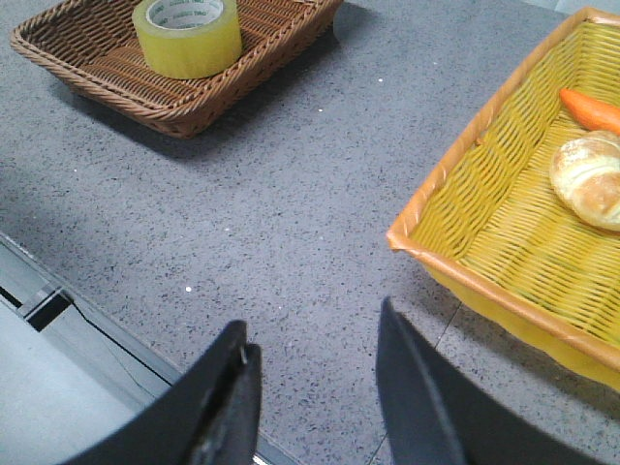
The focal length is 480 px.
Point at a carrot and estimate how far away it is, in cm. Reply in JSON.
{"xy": [590, 108], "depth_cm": 44.9}
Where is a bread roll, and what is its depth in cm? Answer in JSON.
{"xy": [590, 178], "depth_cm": 36.8}
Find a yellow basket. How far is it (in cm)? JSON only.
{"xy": [484, 263], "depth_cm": 36.0}
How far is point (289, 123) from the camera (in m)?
0.492
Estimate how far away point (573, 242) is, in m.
0.375
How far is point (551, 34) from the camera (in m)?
0.463
